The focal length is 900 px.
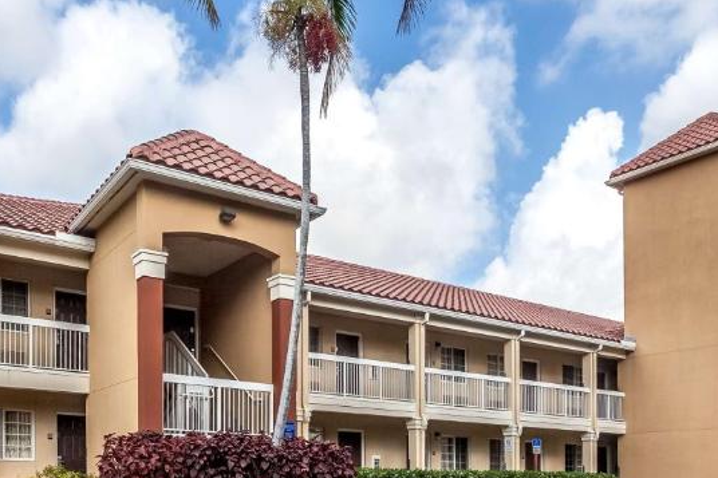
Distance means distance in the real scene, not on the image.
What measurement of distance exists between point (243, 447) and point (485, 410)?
42.9 feet

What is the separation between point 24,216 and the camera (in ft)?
65.5

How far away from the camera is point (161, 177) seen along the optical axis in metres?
16.6

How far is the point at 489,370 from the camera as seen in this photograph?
94.4 feet

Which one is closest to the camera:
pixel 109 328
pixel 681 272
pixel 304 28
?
pixel 304 28

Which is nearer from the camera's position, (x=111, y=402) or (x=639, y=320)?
(x=111, y=402)

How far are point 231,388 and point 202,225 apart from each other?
3313mm

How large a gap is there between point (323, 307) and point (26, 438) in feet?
24.8

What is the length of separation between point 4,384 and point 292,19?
31.5 ft

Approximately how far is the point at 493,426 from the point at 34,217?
14788mm

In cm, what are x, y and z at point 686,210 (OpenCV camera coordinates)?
(1018, -89, 2815)

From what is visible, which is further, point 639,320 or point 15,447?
point 639,320

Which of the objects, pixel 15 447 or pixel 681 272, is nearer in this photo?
pixel 15 447

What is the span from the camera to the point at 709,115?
29.6m

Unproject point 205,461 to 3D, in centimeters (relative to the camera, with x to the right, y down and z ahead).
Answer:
(-235, 339, 1368)

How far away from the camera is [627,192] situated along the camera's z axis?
30247 millimetres

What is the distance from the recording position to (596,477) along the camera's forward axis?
27.4 metres

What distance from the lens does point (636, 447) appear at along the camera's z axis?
96.3 ft

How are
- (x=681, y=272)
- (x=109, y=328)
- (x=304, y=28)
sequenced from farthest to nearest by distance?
(x=681, y=272) → (x=109, y=328) → (x=304, y=28)

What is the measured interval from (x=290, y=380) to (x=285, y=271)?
12.6 feet

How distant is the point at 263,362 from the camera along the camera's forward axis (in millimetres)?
18810

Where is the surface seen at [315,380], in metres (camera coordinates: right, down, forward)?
(-1.08, 3.47, 22.01)

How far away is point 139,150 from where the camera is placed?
16.6 m
